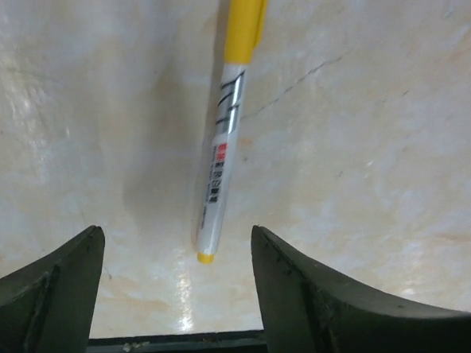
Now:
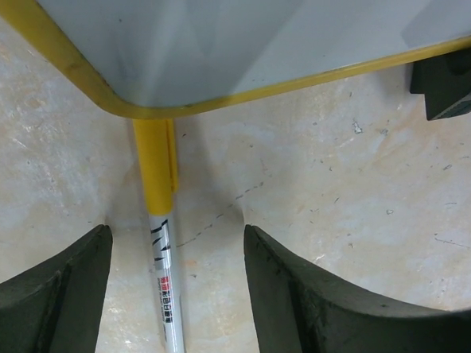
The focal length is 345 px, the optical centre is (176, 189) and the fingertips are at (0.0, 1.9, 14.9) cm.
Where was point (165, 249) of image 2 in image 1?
[233, 108]
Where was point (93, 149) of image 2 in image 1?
out of view
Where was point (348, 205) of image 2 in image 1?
[414, 102]
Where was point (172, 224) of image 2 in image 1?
[244, 83]
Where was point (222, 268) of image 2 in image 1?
[275, 154]
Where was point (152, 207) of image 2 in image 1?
[232, 51]
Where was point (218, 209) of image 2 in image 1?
[288, 81]
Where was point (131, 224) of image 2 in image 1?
[198, 83]
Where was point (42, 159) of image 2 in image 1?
out of view
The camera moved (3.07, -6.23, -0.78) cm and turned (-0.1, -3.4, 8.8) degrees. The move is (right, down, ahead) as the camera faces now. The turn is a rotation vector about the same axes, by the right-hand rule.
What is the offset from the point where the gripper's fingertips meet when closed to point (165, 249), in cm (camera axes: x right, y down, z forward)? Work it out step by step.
Same point in image 1: (233, 108)
Lens distortion: small
Corrected for the turn = (233, 108) rotated by (0.1, 3.4, -8.8) degrees = (241, 97)
Shift in y = 97 - 249 = -152 px
Pixels from centre = 97 - 189 = -92 px
Depth = (focal length · move down - pixels from centre · move ahead) / shift = (345 · (-6.23) - (-92) · (-0.78)) / (-152) = (-2149.35 - 71.76) / (-152) = -2221.11 / (-152) = 14.6 cm
Right of the camera = (x - centre x) · depth / focal length = (165 - 176) · 14.6 / 345 = -0.5 cm
Down from the camera = (y - centre y) · depth / focal length = (249 - 189) · 14.6 / 345 = 2.5 cm
From the fingertips = (right, down, depth) - fingertips = (-0.5, 2.5, 14.6) - (0.0, 1.9, 14.9) = (-0.5, 0.6, -0.3) cm
Between the fingers? yes
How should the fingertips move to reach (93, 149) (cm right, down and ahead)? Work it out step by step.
Same point in image 1: out of view, so can't triangulate
Estimated depth ≈ 13.6 cm
Right of the camera = (x - centre x) · depth / focal length = (93 - 176) · 13.6 / 345 = -3.3 cm
Down from the camera = (y - centre y) · depth / focal length = (149 - 189) · 13.6 / 345 = -1.6 cm
From the fingertips = (right, down, depth) - fingertips = (-3.3, -1.6, 13.6) - (0.0, 1.9, 14.9) = (-3.3, -3.5, -1.3) cm
Between the fingers? no
